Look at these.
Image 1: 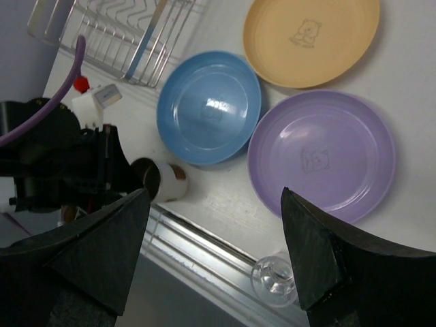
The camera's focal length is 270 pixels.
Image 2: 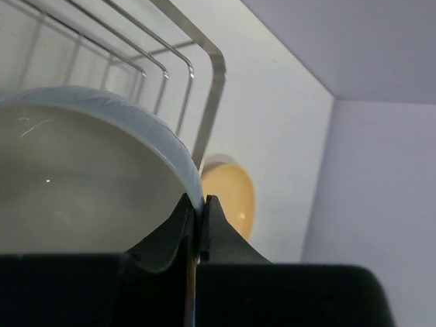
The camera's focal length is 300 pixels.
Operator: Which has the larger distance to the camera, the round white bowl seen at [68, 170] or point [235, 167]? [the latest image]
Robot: point [235, 167]
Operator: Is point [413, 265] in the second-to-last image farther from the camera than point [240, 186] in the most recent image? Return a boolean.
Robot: false
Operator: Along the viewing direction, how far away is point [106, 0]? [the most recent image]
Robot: about 11.0 in
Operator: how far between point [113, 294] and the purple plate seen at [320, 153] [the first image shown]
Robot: about 14.0 in
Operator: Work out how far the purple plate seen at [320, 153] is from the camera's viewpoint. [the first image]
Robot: about 15.7 in
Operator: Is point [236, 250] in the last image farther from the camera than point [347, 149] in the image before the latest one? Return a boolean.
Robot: false
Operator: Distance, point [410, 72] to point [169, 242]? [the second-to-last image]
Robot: about 18.4 in
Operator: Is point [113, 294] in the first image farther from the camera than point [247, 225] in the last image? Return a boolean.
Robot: false
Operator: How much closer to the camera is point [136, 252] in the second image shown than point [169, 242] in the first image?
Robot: 16.2 in
